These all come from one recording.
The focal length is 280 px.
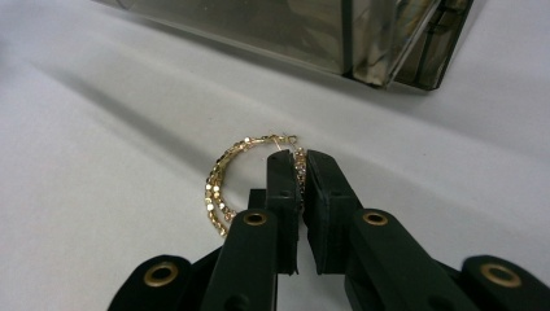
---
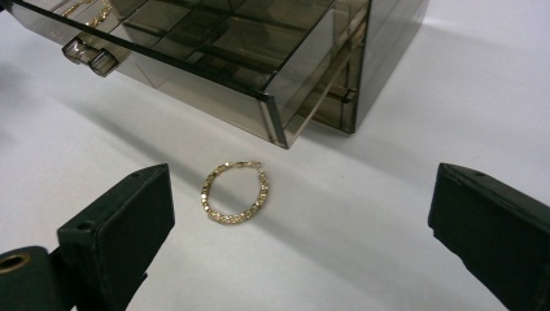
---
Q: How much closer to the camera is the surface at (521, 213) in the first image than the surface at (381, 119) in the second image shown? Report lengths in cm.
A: 10
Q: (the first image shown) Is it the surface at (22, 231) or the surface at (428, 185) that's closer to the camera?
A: surface at (428, 185)
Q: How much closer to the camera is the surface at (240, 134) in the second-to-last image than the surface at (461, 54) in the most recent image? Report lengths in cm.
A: 7
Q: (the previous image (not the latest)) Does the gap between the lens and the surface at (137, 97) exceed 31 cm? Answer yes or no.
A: no
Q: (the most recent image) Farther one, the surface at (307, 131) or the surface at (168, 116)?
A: surface at (168, 116)
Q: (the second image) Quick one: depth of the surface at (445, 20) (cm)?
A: 24
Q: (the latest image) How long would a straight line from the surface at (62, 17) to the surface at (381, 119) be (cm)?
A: 19
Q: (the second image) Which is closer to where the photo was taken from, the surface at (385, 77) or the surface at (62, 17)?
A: surface at (62, 17)
